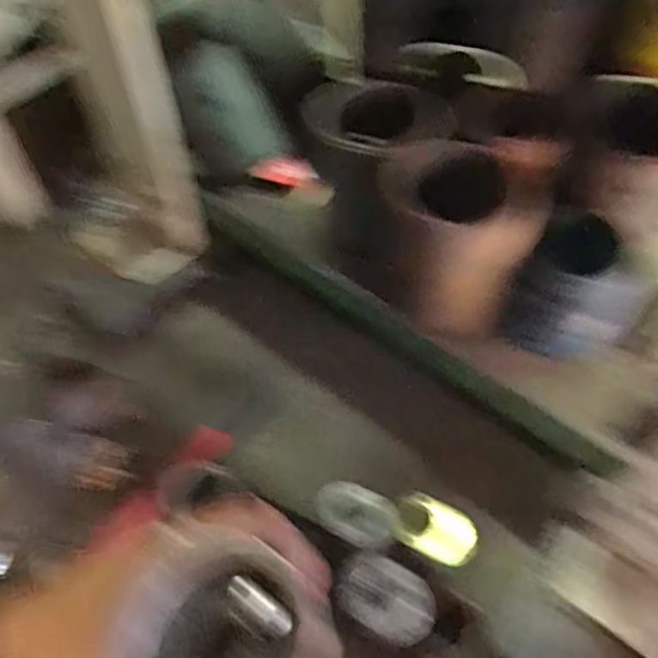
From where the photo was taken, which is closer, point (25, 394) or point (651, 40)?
point (25, 394)

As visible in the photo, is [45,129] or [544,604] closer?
[544,604]

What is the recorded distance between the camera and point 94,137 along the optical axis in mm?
720

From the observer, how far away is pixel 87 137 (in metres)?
0.730

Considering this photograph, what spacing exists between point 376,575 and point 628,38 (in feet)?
2.294

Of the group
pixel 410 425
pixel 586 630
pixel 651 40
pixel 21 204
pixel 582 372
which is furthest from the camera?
pixel 21 204

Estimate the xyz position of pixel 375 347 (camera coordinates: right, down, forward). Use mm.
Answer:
(53, 21, 627)

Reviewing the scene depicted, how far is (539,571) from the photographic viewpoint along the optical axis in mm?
473

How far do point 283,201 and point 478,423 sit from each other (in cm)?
33.1

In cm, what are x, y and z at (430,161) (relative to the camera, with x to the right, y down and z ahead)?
(8.6, -14.2, 47.3)

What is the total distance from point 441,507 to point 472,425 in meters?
0.121

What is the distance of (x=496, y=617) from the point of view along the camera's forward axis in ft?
1.457

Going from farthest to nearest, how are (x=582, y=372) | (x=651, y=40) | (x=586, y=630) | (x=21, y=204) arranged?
1. (x=21, y=204)
2. (x=651, y=40)
3. (x=582, y=372)
4. (x=586, y=630)

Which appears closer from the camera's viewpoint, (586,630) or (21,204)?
(586,630)

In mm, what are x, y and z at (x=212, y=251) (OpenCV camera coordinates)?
(-140, -94, 673)

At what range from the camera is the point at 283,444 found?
25.03 inches

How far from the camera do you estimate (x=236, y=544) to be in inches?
8.69

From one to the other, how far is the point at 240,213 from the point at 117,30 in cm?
30.0

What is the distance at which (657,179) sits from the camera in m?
0.456

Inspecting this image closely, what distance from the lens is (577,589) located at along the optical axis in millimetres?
467

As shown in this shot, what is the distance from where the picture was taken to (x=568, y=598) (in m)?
0.462

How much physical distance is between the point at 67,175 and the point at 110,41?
188 mm

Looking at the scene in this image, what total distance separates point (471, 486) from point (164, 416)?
35.4 cm
